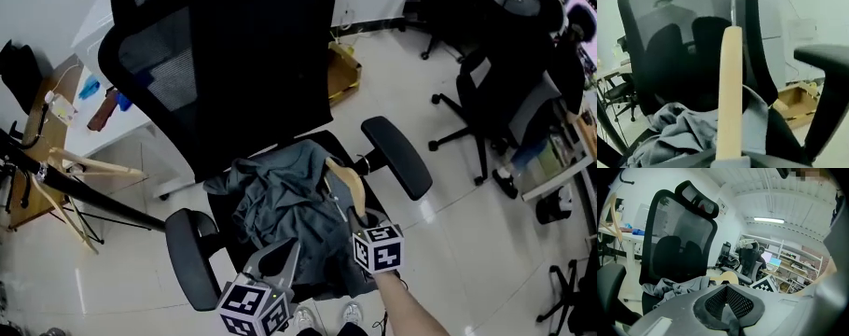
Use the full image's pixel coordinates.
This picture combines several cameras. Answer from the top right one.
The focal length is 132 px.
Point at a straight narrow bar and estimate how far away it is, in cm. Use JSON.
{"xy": [729, 89], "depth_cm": 9.0}
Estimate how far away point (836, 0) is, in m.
1.039
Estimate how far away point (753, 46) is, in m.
0.364
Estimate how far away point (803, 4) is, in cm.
111.4
